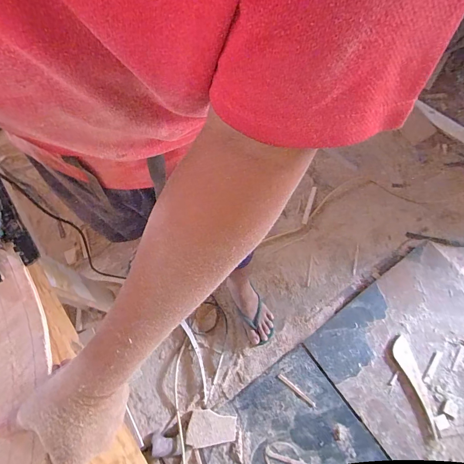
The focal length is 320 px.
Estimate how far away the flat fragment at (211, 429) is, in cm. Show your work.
Opposite edges: (186, 430), (236, 430)
Physical size ≈ 15.8 cm
Apparent size = 236 − 186 = 50 px
Depth = focal length × physical size / apparent size = 320 × 15.8 / 50 = 101.1 cm
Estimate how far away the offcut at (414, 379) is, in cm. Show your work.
Opposite edges: (395, 338), (438, 438)
Physical size ≈ 34.8 cm
Apparent size = √((438 − 395)² + (438 − 338)²) = 109 px
Depth = focal length × physical size / apparent size = 320 × 34.8 / 109 = 102.2 cm
